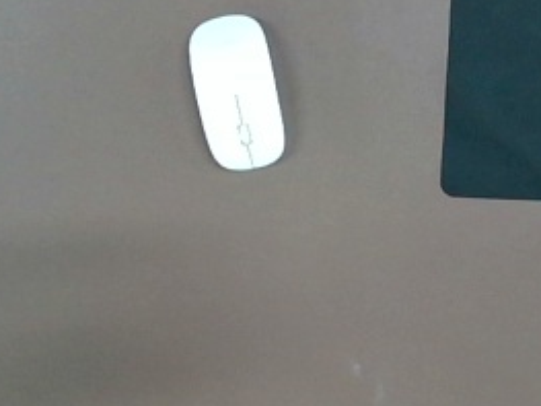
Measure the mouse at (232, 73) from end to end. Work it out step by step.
True size ≈ 11.2 cm
Opposite edges: (221, 18), (251, 169)
Size in pixels = √((251 − 221)² + (169 − 18)²) = 154 px
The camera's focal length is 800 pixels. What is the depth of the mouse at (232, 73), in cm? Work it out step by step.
Distance = focal length × true size / size in pixels = 800 × 11.2 / 154 = 58.2 cm
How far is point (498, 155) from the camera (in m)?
0.597
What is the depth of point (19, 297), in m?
0.615
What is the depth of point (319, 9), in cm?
58.7
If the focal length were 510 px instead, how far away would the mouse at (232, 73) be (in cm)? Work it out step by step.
Distance = focal length × true size / size in pixels = 510 × 11.2 / 154 = 37.1 cm
